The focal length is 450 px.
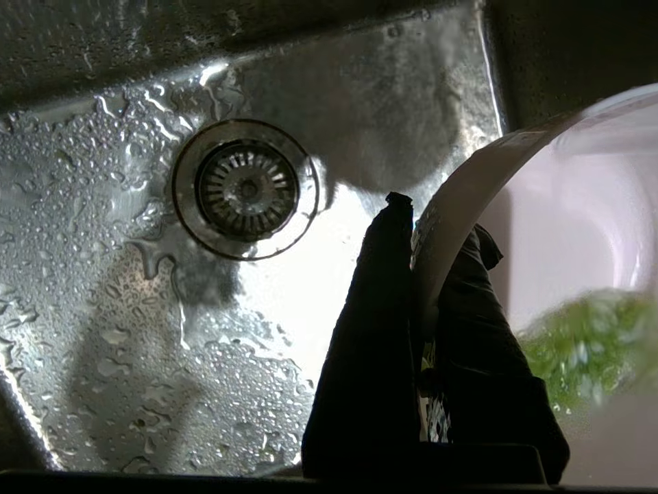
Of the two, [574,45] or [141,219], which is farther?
[141,219]

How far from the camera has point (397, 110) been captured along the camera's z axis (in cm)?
38.0

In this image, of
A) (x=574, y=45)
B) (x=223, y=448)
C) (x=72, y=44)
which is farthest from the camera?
(x=223, y=448)

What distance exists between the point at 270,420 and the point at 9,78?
346 millimetres

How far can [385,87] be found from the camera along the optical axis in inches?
14.74

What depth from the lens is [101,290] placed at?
15.00 inches

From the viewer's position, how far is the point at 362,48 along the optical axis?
0.364 meters

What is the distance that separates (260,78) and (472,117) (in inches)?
7.16

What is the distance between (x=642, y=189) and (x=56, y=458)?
1.616ft

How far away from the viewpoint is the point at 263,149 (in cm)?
37.6

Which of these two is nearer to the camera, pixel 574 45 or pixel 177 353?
pixel 574 45

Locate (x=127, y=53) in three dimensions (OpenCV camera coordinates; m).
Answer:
(-0.143, -0.139, 0.336)

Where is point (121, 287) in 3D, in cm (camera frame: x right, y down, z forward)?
(-16.8, 3.3, 38.3)

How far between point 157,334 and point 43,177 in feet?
0.491

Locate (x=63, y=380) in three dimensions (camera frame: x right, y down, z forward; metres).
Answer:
(-0.222, 0.113, 0.396)

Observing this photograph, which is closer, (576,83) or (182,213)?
(576,83)

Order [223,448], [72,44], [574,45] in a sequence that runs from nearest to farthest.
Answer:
[574,45] < [72,44] < [223,448]

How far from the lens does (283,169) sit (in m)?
0.383

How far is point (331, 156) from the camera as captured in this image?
0.384 m

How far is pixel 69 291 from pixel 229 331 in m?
0.129

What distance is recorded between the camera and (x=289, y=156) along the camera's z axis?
14.99 inches

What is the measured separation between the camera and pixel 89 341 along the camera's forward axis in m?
0.390

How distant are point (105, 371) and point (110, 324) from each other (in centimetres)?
4.5
